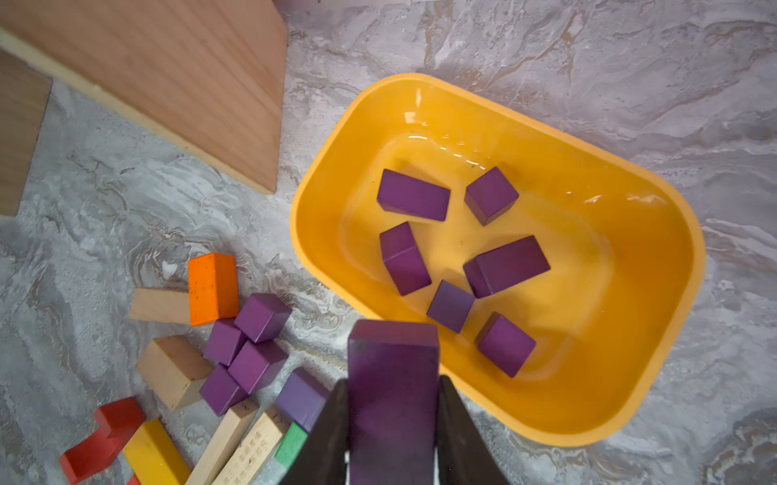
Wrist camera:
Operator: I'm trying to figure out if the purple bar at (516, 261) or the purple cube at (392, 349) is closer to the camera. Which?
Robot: purple cube
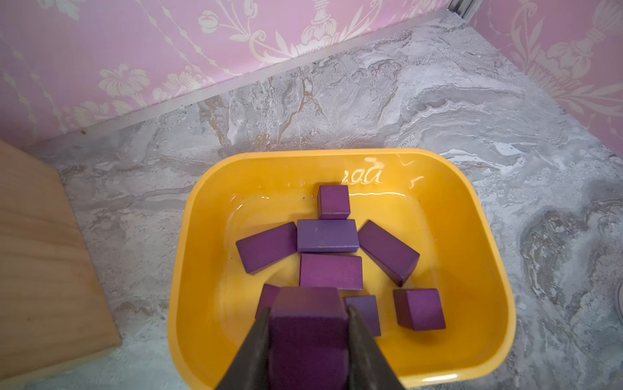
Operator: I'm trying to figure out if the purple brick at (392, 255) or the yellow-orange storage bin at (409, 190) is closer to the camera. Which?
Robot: purple brick
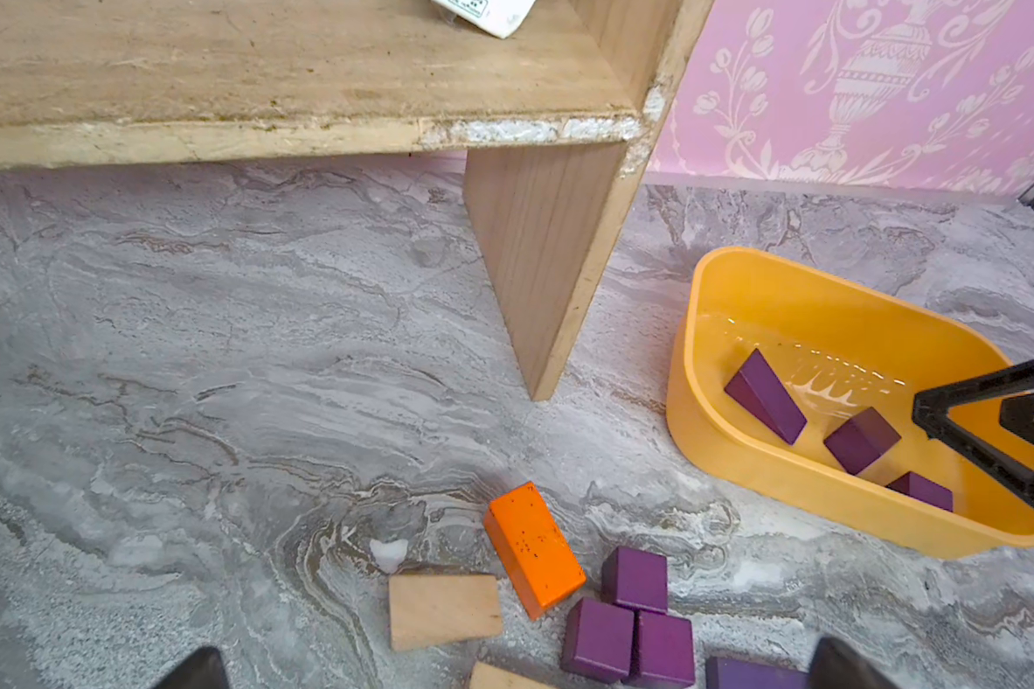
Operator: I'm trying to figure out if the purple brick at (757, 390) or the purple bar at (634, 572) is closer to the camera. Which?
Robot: purple bar
